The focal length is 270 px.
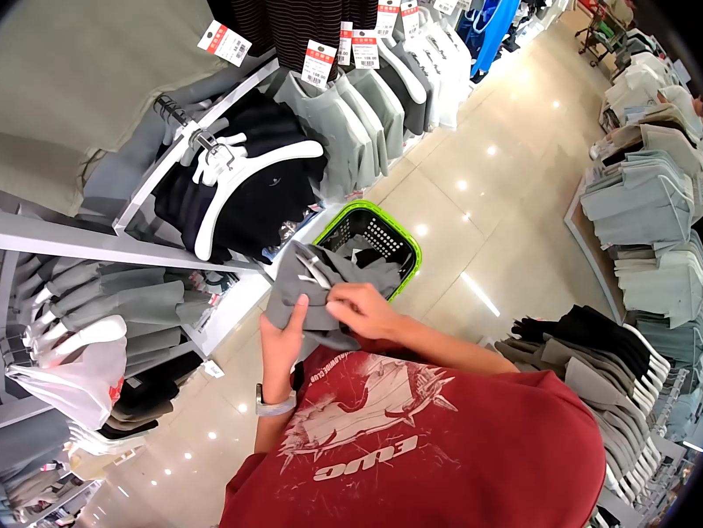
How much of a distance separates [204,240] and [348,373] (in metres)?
0.485

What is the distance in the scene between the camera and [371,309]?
15.23 inches

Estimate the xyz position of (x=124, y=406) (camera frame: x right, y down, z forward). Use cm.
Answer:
(-84.1, 53.6, 62.5)

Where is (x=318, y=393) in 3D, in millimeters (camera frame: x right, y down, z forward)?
(-48, 197, 374)

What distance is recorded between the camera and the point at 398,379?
1.007 feet

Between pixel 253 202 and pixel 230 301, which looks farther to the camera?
pixel 230 301

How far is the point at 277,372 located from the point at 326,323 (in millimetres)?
108

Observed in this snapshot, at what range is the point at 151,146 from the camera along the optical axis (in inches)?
22.66

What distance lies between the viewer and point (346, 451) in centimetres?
24.7

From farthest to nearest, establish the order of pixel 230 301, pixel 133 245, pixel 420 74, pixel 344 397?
1. pixel 230 301
2. pixel 420 74
3. pixel 133 245
4. pixel 344 397

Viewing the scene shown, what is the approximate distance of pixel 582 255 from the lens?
5.129 ft

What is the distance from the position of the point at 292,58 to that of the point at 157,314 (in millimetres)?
649

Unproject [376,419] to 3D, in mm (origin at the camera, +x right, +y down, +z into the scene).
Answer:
(32, 181, 275)

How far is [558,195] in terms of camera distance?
1.607 m

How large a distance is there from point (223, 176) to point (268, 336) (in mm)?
374

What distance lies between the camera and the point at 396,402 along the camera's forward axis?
0.286m

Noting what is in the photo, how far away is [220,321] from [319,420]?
4.063 feet

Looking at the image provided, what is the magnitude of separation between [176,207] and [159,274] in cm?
19.4

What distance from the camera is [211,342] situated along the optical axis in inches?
52.34

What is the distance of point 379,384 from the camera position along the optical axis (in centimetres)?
32.0

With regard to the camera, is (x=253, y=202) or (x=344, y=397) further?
(x=253, y=202)

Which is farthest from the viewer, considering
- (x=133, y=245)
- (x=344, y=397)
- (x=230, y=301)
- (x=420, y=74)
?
(x=230, y=301)
